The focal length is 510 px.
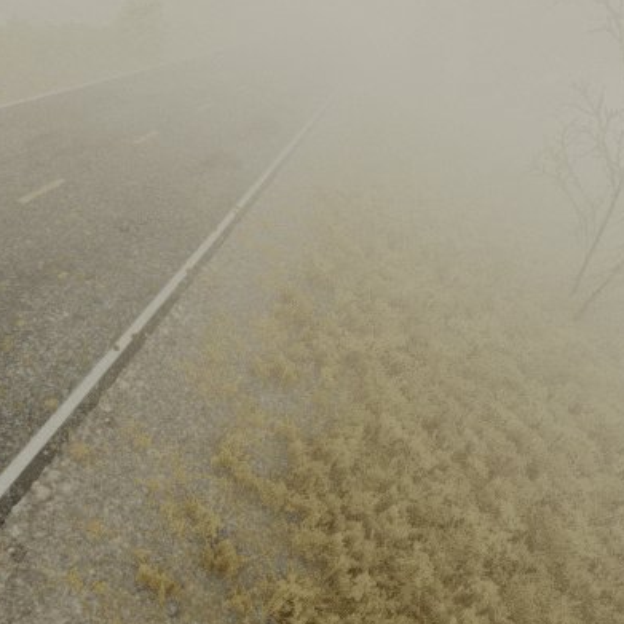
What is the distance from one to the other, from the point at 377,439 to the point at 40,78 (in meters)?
15.6

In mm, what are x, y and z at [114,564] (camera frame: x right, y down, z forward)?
(-2255, 2833, 5721)

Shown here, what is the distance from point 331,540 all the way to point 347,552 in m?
0.32

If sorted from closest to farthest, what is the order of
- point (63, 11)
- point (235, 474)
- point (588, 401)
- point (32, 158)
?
point (235, 474) → point (32, 158) → point (588, 401) → point (63, 11)

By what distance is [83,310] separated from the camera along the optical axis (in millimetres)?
8149

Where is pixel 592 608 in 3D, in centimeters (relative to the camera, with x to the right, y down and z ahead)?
(385, 412, 820)

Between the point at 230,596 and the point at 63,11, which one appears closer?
the point at 230,596

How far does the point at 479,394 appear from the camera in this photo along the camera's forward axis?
11.3 m

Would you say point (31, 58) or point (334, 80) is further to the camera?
point (334, 80)

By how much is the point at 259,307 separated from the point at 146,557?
563 centimetres

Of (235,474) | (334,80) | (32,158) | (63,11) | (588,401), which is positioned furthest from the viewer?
(334,80)

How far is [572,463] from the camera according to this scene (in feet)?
36.6

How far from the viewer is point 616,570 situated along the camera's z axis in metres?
8.80

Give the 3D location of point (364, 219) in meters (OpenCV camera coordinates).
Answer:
(1.59, -3.00, 16.50)

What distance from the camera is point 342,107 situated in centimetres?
2833

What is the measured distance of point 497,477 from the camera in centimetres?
950

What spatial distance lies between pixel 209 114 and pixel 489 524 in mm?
15833

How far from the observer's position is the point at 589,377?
42.5 ft

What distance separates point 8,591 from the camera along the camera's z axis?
5062 mm

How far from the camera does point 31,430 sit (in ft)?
20.5

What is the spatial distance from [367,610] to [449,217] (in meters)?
14.6

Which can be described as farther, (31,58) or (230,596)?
(31,58)

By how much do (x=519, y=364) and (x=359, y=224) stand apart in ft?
19.4
